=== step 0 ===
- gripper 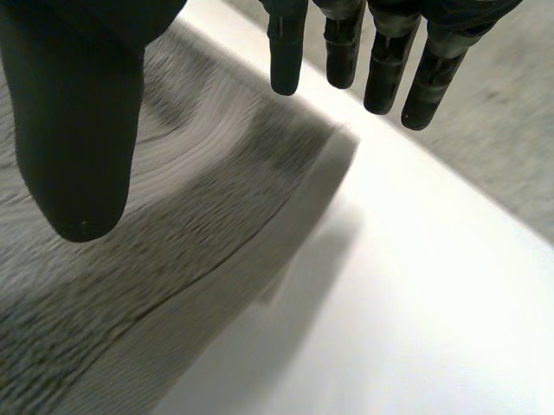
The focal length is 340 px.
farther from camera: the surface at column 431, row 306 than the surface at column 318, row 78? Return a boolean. false
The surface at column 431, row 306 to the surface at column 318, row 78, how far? 356 mm
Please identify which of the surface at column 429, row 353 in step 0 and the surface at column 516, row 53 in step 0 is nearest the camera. the surface at column 429, row 353 in step 0
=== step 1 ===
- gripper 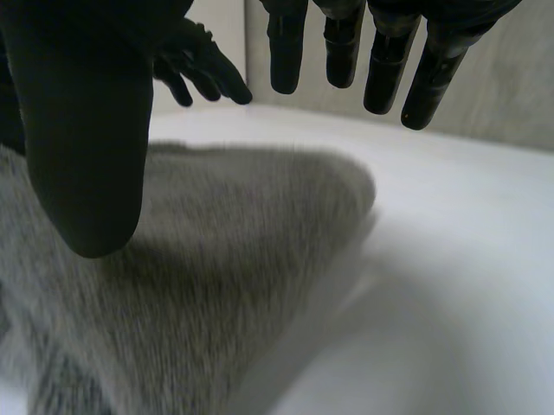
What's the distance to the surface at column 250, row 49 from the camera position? 875 mm
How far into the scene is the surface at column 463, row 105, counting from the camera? 558 mm
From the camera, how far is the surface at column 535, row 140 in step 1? 502 mm
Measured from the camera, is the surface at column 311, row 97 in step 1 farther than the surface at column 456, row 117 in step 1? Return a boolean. true
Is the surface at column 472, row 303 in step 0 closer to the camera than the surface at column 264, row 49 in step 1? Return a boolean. true
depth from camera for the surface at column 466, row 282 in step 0 391 mm
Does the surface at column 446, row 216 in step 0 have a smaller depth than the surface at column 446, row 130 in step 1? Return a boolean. true
